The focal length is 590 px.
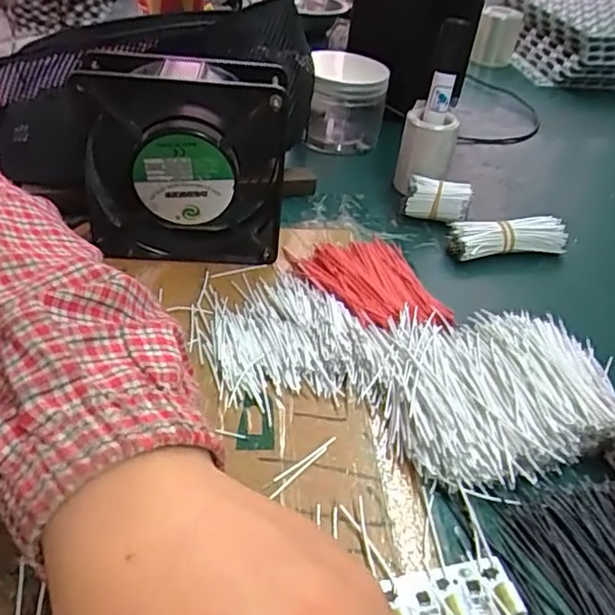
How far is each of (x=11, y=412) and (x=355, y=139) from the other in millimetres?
431

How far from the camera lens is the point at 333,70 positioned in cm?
52.3

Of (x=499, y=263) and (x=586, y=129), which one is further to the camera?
(x=586, y=129)

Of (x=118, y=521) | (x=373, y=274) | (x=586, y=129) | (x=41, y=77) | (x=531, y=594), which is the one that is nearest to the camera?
(x=118, y=521)

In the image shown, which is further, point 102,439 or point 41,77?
point 41,77

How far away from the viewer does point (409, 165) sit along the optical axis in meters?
0.48

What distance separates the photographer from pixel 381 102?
0.52 m

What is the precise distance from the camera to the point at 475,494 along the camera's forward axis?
0.27 m

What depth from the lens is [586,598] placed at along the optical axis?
0.793 feet

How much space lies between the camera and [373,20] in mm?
824

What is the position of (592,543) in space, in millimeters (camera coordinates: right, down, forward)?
(125, 103, 256)

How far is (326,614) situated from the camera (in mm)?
142

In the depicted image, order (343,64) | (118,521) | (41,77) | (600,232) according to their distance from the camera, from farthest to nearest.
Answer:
(600,232) → (343,64) → (41,77) → (118,521)

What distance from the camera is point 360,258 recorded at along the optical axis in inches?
15.66

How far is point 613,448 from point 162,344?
23.2 centimetres

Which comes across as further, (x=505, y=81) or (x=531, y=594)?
(x=505, y=81)

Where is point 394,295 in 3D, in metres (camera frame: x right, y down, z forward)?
(0.054, -0.007, 0.367)

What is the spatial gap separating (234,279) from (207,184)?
63 mm

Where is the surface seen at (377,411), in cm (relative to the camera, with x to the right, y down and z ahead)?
(3.7, 5.4, 30.6)

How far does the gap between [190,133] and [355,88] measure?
0.708 feet

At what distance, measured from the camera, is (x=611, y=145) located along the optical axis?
25.71 inches

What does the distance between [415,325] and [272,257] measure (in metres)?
0.11

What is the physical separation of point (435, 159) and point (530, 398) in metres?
0.23
